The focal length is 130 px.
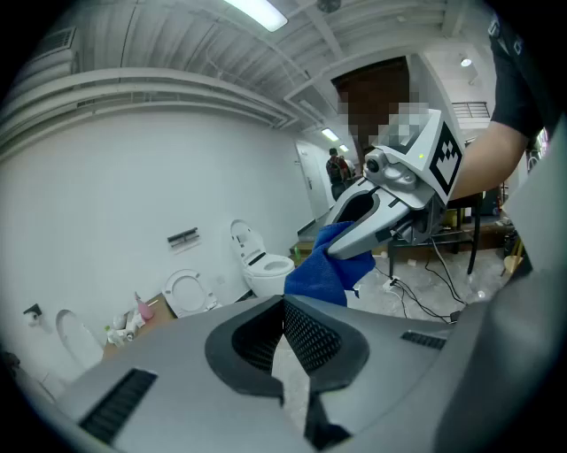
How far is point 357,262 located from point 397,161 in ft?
0.42

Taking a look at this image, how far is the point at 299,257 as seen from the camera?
213.5cm

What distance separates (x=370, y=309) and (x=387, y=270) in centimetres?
63.4

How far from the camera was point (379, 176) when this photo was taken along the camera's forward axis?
125 mm

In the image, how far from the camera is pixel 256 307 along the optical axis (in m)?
0.09

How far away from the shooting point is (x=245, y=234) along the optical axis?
1.67m

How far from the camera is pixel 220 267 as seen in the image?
4.735 ft

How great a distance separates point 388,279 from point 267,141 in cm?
284.6

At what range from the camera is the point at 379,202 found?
121 millimetres

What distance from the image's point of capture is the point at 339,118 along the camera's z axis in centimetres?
267.2

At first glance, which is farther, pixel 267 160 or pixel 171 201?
pixel 267 160

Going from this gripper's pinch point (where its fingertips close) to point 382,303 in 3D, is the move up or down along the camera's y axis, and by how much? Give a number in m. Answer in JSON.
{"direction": "down", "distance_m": 0.648}

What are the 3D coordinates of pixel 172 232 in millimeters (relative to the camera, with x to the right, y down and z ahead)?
(-1075, 39, 1094)

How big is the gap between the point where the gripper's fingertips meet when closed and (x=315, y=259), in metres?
0.06

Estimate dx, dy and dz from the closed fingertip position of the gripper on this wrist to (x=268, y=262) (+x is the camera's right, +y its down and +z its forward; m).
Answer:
(-0.170, 0.349, 1.436)

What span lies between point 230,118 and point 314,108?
5.419 feet

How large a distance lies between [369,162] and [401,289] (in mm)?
1568

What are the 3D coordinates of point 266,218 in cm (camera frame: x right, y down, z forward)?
(-25.5, -15.9, 206.6)

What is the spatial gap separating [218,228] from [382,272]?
6.632 ft

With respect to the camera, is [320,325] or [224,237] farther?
[224,237]

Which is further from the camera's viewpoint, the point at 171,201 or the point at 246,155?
the point at 246,155

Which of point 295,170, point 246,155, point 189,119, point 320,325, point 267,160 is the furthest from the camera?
point 295,170

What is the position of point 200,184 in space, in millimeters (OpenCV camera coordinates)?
(-925, -497, 1341)

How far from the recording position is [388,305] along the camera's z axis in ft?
3.05

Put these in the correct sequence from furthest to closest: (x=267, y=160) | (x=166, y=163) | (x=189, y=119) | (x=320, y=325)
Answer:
(x=267, y=160), (x=189, y=119), (x=166, y=163), (x=320, y=325)

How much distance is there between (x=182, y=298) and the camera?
875mm

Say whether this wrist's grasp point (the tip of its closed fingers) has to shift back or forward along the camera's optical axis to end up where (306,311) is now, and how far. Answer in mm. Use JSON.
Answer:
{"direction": "back", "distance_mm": 31}
